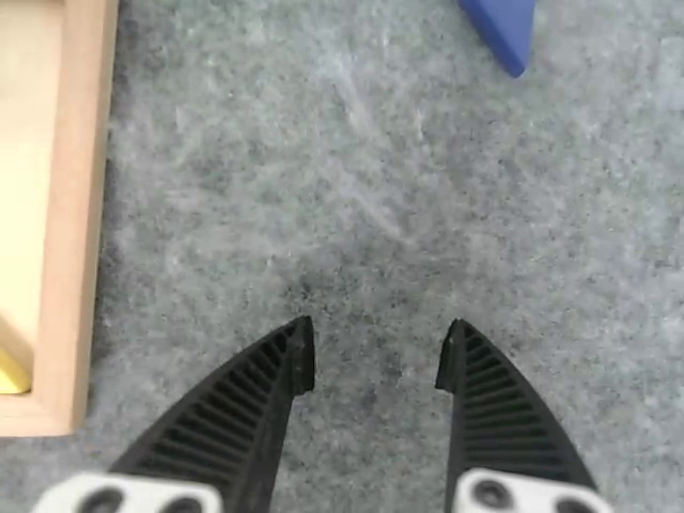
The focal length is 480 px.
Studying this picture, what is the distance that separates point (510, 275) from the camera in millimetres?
146

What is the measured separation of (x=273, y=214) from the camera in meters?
0.14

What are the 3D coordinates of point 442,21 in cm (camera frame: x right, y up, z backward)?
(2.8, 7.1, -14.7)

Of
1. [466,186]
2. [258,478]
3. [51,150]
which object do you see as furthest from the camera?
[466,186]

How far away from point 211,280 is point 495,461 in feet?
0.28

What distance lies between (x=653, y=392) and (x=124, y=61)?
0.18 meters

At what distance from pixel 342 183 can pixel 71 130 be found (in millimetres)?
71

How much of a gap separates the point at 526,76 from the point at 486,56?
1.4 centimetres

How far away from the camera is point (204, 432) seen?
8.7 centimetres

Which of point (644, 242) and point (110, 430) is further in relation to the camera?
point (644, 242)

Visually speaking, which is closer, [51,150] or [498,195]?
[51,150]

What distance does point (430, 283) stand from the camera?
142mm

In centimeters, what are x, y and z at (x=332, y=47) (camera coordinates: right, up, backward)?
(-0.6, 6.1, -14.1)

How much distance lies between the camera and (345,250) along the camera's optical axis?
13.8cm

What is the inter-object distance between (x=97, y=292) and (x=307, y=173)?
64 mm

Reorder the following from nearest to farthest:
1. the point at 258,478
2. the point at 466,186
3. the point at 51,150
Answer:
the point at 258,478 → the point at 51,150 → the point at 466,186

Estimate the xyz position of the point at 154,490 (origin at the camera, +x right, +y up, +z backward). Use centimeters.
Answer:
(-2.9, -3.4, -7.0)

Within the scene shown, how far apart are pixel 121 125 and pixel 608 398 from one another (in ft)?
0.53

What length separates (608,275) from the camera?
0.15m

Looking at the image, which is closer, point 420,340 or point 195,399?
point 195,399

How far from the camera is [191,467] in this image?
80 millimetres

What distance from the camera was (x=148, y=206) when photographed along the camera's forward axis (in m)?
0.13

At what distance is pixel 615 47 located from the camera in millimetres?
156
